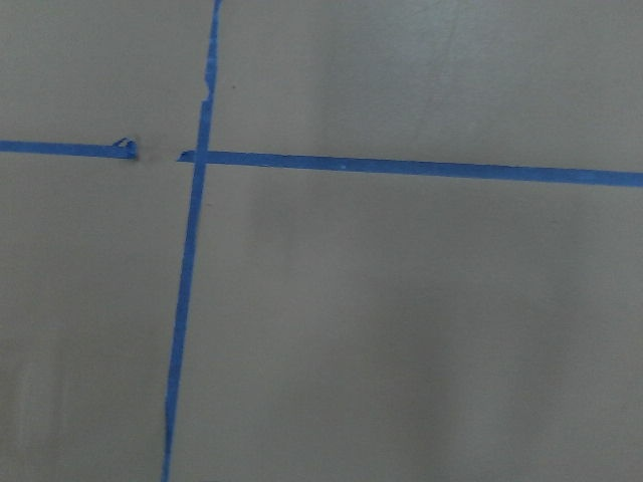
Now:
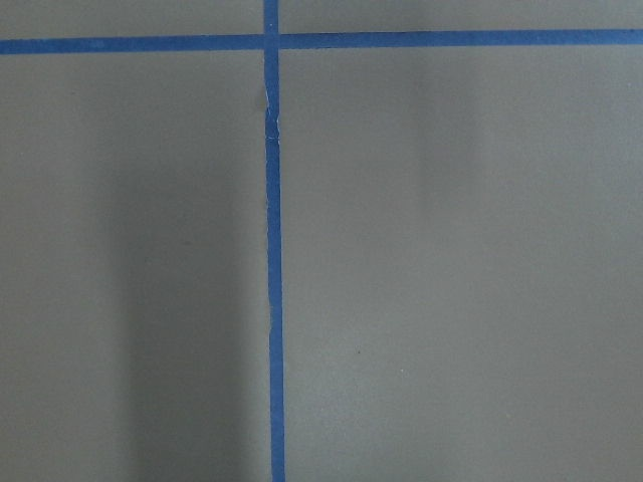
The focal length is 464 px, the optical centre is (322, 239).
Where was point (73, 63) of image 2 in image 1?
[559, 192]
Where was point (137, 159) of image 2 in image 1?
[620, 295]
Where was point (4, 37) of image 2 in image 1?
[488, 162]
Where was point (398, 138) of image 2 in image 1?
out of view
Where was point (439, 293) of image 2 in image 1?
out of view
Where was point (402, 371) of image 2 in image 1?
out of view
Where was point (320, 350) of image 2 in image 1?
out of view
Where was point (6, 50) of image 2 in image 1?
[489, 174]
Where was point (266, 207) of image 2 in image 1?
out of view
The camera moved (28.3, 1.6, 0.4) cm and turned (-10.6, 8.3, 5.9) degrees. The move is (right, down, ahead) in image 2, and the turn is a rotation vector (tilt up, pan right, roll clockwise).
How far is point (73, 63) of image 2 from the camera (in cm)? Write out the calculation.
Match in image 1: (559, 192)
Lens distortion: small
Corrected for the turn = (559, 192) rotated by (10.6, -8.3, -5.9) degrees = (477, 88)
Disparity in x = 477 − 73 = 404 px
Pixels from centre = 477 − 322 = 155 px
Depth = (focal length × move right − pixels from centre × move ahead) ÷ disparity = (464 × 28.3 − 155 × 0.4) ÷ 404 = (13131.2 − 62) ÷ 404 = 13069.2 ÷ 404 = 32.3 cm
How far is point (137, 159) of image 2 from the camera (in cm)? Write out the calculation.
Match in image 1: (620, 295)
Lens distortion: small
Corrected for the turn = (620, 295) rotated by (10.6, -8.3, -5.9) degrees = (532, 183)
Disparity in x = 532 − 137 = 395 px
Pixels from centre = 532 − 322 = 210 px
Depth = (focal length × move right − pixels from centre × move ahead) ÷ disparity = (464 × 28.3 − 210 × 0.4) ÷ 395 = (13131.2 − 84) ÷ 395 = 13047.2 ÷ 395 = 33.0 cm
